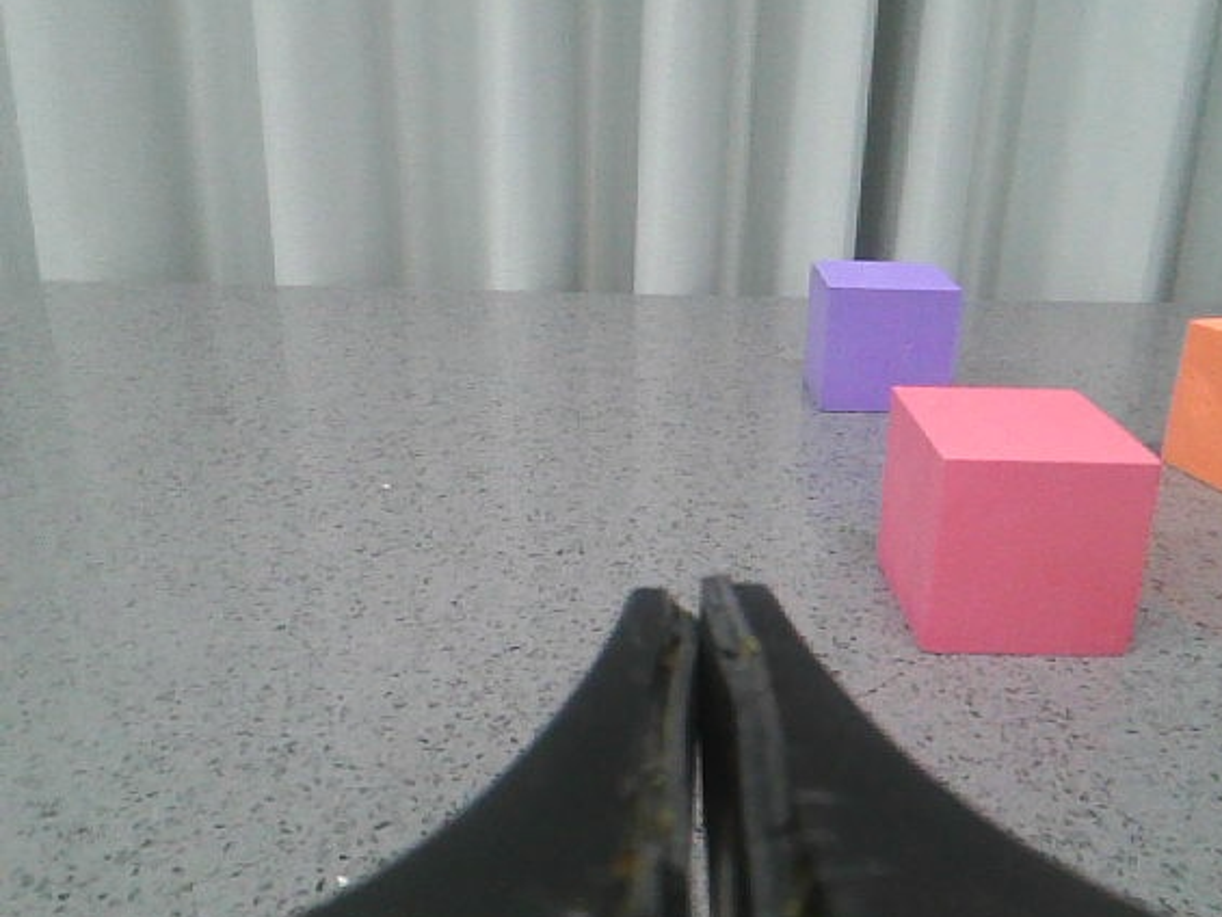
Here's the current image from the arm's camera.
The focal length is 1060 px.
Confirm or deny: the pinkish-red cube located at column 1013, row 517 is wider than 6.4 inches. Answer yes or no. no
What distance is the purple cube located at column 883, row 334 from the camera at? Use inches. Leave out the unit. 19.1
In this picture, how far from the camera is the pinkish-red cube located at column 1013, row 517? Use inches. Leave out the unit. 11.4
